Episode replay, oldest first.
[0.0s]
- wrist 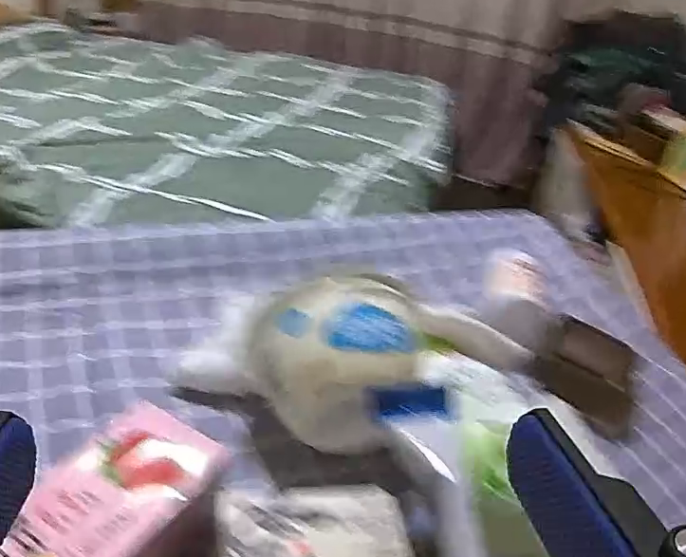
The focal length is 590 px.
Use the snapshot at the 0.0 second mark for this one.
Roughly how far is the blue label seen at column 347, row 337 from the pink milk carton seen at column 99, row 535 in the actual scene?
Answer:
0.13 m
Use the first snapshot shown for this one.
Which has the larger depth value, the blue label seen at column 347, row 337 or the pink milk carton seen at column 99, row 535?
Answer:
the blue label
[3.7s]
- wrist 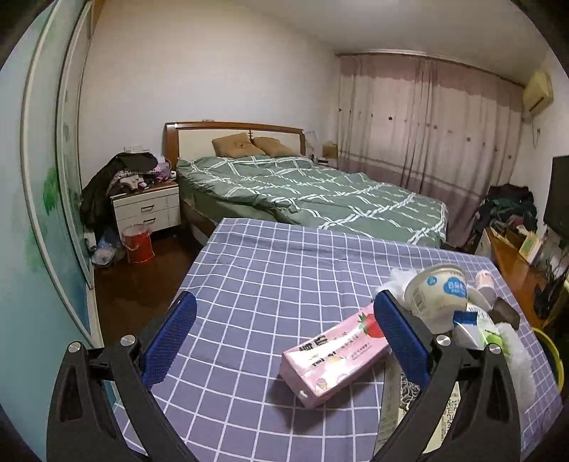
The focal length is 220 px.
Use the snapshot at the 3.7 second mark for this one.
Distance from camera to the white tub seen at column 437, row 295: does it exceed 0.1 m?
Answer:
yep
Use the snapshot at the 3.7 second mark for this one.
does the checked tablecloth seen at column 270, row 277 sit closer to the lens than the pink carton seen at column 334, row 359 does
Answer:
nope
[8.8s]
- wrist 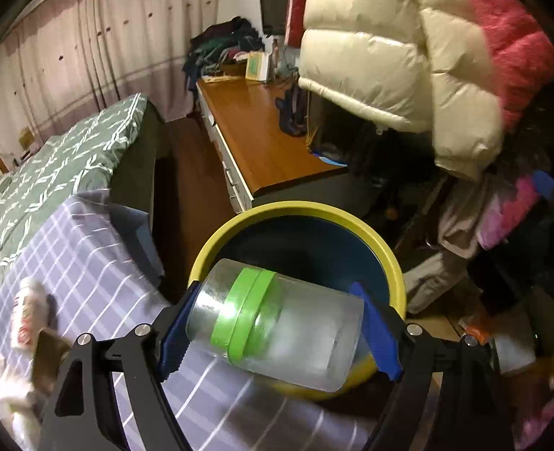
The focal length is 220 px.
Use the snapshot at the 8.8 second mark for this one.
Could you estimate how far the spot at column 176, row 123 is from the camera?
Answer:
2.27 m
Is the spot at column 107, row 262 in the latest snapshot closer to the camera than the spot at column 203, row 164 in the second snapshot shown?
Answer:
yep
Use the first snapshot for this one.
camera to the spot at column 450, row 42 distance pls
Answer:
2.80 m
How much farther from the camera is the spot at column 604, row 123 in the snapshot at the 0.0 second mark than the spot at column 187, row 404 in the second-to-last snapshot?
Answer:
1.84 m
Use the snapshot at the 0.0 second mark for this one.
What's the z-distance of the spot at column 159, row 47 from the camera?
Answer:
2.13 m
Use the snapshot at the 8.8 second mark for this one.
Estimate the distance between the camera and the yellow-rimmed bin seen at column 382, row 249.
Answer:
0.25 m
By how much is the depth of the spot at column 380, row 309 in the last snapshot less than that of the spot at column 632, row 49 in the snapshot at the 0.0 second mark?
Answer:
2.08 m
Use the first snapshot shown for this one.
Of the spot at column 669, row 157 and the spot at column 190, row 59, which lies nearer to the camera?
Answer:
the spot at column 669, row 157
